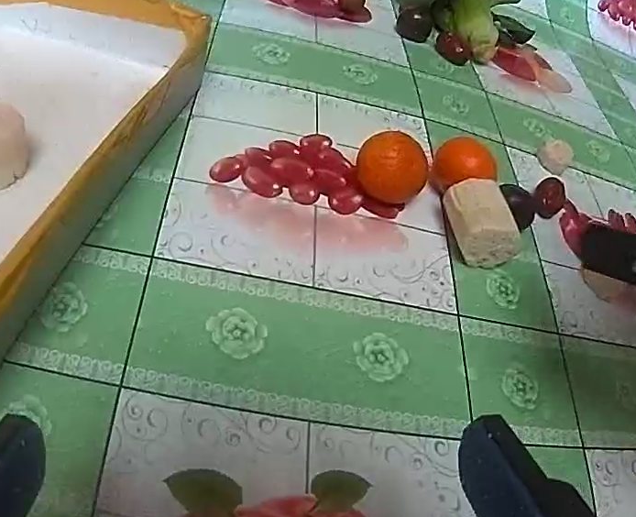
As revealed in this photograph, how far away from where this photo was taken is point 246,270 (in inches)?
9.04

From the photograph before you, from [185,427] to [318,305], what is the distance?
76mm

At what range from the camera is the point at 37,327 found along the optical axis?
18.6 cm

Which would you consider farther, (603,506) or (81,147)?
(81,147)

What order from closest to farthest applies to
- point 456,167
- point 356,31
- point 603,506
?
1. point 603,506
2. point 456,167
3. point 356,31

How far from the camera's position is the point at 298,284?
23.2cm

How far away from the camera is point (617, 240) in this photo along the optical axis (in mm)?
194

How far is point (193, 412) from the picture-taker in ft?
0.605

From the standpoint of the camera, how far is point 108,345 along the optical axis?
19.1 cm

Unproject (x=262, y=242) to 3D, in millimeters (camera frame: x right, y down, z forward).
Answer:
(-24, -7, 241)

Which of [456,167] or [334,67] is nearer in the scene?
[456,167]

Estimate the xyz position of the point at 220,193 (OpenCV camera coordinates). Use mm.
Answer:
(-44, -29, 251)

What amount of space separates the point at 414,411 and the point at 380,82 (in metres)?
0.220

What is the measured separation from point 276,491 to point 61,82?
23.5cm

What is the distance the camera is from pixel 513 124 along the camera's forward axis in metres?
0.367

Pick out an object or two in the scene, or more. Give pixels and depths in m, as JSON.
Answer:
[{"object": "whole yellow-rimmed tray", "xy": [113, 0], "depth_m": 0.270}, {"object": "printed tablecloth", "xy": [259, 339], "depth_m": 0.211}]

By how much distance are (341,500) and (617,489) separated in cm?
13.1

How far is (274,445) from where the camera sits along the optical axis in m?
0.185
